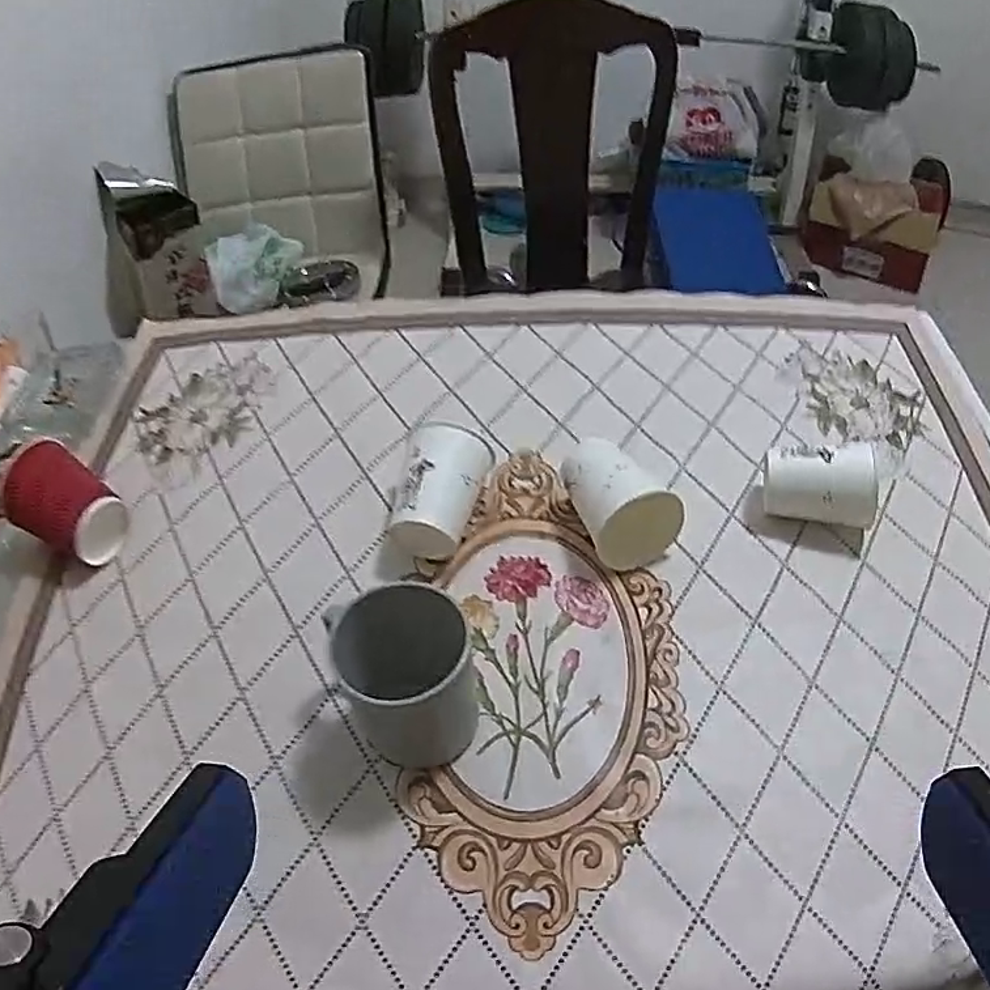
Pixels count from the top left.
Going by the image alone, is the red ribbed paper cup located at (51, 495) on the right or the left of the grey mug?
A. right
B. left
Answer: B
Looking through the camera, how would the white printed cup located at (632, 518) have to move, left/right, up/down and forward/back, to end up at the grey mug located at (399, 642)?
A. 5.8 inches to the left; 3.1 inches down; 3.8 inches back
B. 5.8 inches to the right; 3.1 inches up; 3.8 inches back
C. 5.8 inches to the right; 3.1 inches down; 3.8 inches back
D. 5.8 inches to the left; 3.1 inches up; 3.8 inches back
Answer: A
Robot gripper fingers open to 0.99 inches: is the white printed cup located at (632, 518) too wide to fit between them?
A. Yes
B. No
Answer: A
